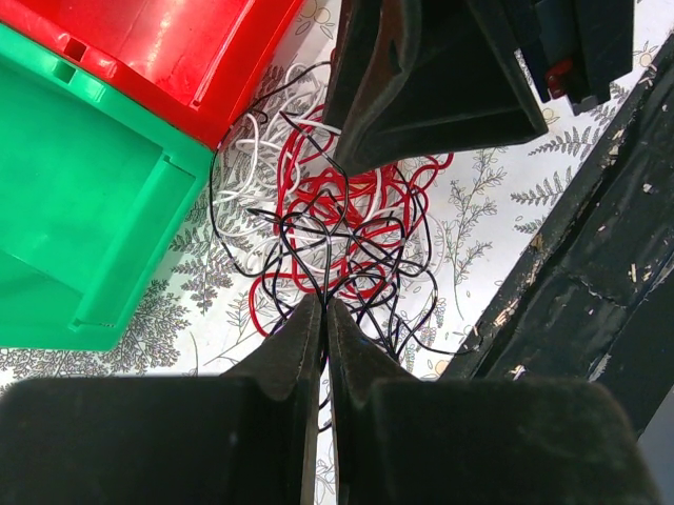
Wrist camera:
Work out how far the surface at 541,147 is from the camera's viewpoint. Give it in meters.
0.260

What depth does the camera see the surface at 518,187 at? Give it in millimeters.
261

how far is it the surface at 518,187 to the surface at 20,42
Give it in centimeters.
26.4

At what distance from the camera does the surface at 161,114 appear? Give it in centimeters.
18.4

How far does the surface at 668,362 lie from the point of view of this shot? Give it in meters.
0.281

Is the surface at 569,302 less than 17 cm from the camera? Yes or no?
no

